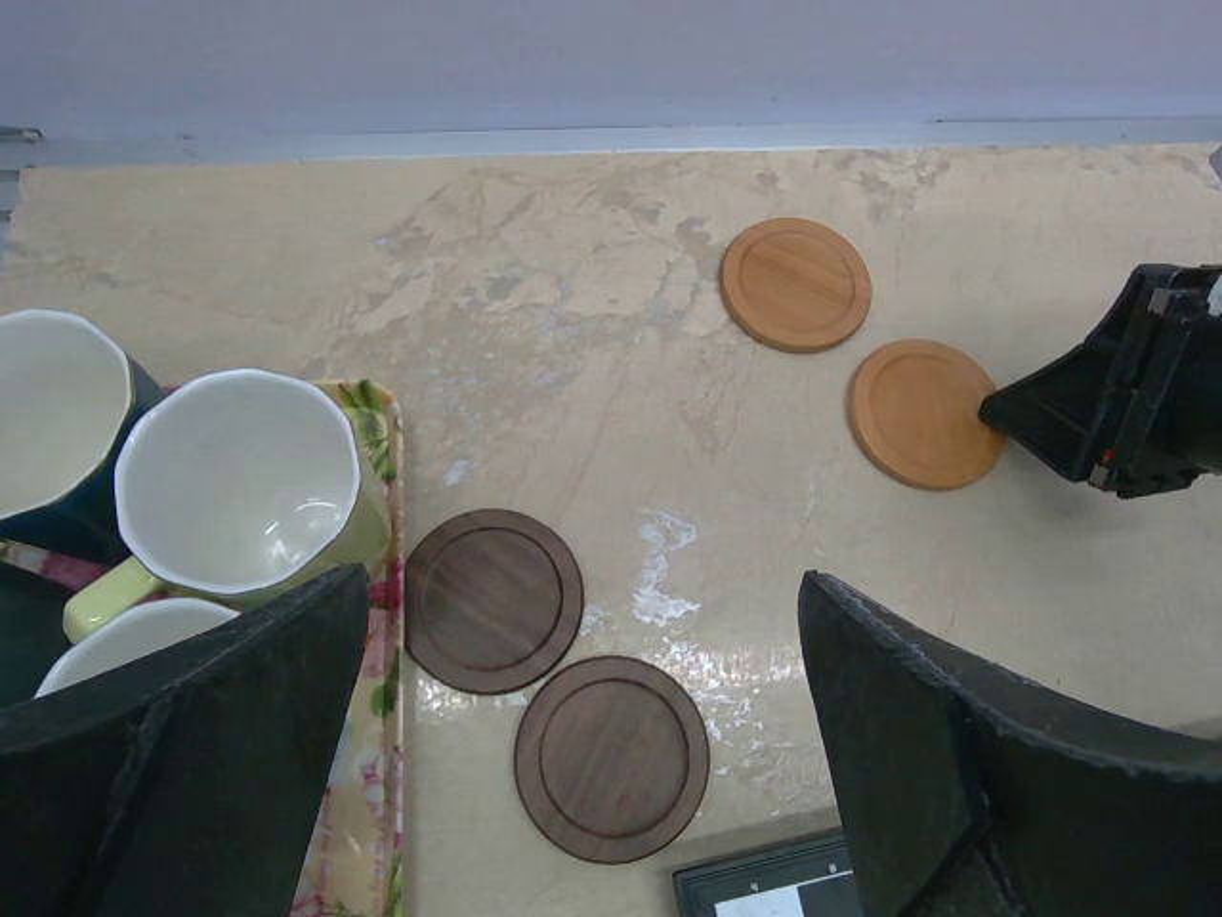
Input: dist the dark coaster @ (613, 744) to the tan coaster @ (795, 281), in centimetres? Say it as you would aloud.
Output: twenty-eight centimetres
Input: Which is closer to the camera if you compare the tan coaster @ (795, 281) and the dark coaster @ (613, 744)?
Output: the dark coaster
Input: is the dark coaster @ (613, 744) thinner than 7 centimetres across
Write 1 for yes and 0 for no.
Output: 0
Input: For the tan coaster @ (795, 281), is its width over 4 centimetres? Write 1 for yes and 0 for no.
Output: 1
